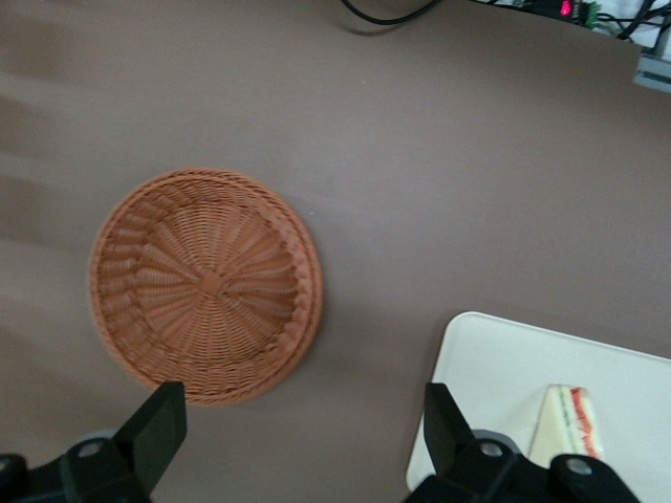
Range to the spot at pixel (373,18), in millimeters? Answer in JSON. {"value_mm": 522}
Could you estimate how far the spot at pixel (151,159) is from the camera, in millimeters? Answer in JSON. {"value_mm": 545}
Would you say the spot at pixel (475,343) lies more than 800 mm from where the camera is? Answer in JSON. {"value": false}
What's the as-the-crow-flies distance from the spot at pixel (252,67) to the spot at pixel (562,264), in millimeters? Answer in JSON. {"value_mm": 482}
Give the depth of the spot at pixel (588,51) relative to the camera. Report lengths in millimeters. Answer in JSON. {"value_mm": 513}
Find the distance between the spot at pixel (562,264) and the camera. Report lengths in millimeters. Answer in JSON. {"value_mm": 528}
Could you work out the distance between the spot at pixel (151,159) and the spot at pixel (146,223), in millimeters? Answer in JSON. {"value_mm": 91}
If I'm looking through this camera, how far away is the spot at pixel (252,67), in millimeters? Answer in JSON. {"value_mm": 533}
